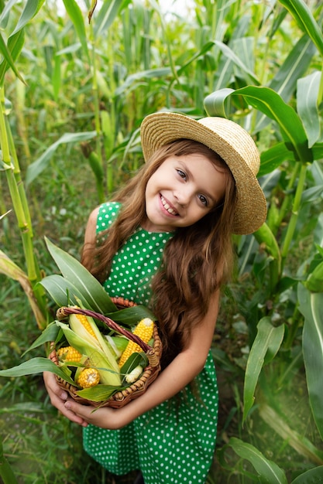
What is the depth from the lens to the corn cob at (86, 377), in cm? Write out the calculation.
Edges: (77, 378), (99, 378)
True size across the view: about 5.1 cm
Apparent size = 99 - 77 = 22 px
Focal length: about 390 px
Depth = focal length * true size / apparent size = 390 * 5.1 / 22 = 90.4 cm
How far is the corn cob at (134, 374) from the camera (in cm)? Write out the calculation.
Edges: (125, 382), (142, 368)
True size across the view: about 5.2 cm
Apparent size = sqrt((142 - 125)^2 + (382 - 368)^2) = 22 px
Depth = focal length * true size / apparent size = 390 * 5.2 / 22 = 92.2 cm
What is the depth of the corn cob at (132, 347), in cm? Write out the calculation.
Edges: (145, 318), (120, 367)
True size across the view: about 13.8 cm
Apparent size = sqrt((145 - 120)^2 + (367 - 318)^2) = 55 px
Depth = focal length * true size / apparent size = 390 * 13.8 / 55 = 97.9 cm
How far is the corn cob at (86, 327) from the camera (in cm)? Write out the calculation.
Edges: (77, 314), (96, 339)
True size across the view: about 7.6 cm
Apparent size = sqrt((96 - 77)^2 + (339 - 314)^2) = 31 px
Depth = focal length * true size / apparent size = 390 * 7.6 / 31 = 95.6 cm
